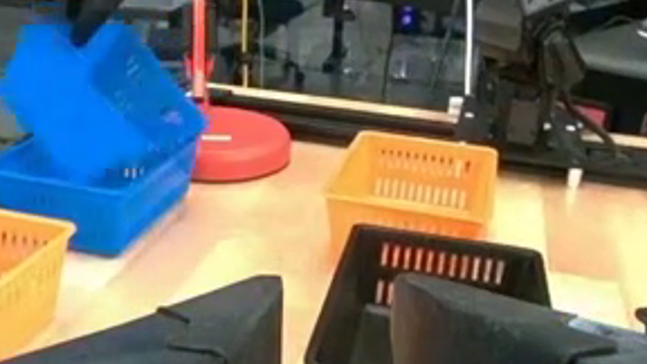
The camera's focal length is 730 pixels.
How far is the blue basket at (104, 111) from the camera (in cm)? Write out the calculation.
Physical size ≈ 11.1 cm
Edges: (36, 138), (151, 51)
Apparent size = √((151 - 36)² + (138 - 51)²) = 144 px
Depth = focal length × physical size / apparent size = 730 × 11.1 / 144 = 56.3 cm
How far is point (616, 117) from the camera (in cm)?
87.8
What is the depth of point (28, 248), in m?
0.450
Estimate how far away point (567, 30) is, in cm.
66.7
